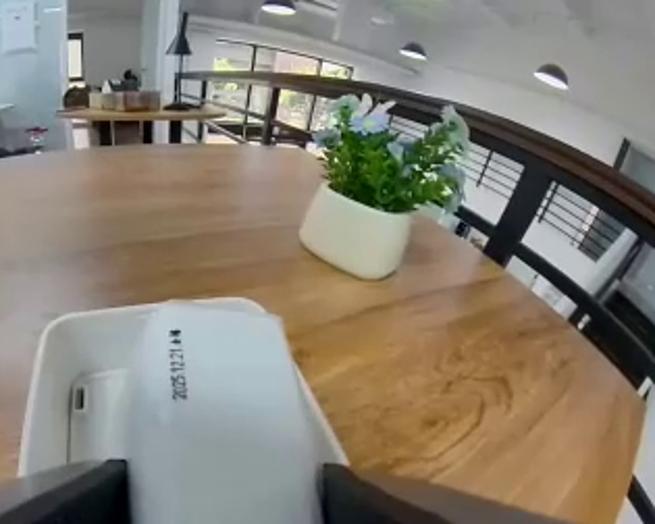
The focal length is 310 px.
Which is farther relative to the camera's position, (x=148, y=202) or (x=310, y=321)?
(x=148, y=202)

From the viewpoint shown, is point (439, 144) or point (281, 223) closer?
point (439, 144)

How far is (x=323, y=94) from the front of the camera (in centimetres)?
118.3

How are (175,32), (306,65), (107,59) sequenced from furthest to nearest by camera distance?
(306,65) → (107,59) → (175,32)

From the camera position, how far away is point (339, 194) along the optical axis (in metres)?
0.378

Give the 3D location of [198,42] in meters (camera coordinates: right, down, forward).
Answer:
(-2.129, -4.317, 5.198)

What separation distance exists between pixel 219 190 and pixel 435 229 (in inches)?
16.35

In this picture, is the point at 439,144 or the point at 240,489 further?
the point at 439,144

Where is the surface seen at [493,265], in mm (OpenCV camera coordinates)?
(304, 0, 588)

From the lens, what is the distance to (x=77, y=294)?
22.1cm

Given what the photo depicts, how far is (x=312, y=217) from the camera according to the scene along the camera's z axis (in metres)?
0.408

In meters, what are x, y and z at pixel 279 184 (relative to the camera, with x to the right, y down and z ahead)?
(-0.090, -0.156, 0.627)

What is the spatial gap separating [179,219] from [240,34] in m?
6.783

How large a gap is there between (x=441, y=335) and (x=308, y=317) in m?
0.149

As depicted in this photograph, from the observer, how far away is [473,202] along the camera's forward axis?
22.494ft

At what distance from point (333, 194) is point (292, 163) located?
18.10 inches

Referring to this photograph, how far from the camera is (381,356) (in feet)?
0.926

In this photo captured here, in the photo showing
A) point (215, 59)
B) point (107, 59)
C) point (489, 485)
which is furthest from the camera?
point (215, 59)

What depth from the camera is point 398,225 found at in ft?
1.228

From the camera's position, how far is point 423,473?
0.196 m

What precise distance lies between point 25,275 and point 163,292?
0.149m

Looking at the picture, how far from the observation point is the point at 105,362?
0.154 meters

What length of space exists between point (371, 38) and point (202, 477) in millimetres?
7626
